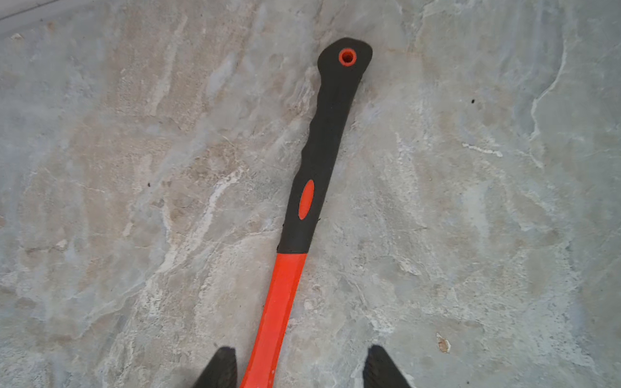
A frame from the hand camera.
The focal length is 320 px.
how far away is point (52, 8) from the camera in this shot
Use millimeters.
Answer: About 257 millimeters
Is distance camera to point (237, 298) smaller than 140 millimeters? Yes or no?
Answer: No
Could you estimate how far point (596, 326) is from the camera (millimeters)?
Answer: About 225 millimeters
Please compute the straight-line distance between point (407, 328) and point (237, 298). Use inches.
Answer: About 4.8 inches
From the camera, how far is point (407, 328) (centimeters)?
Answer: About 23.0 centimeters
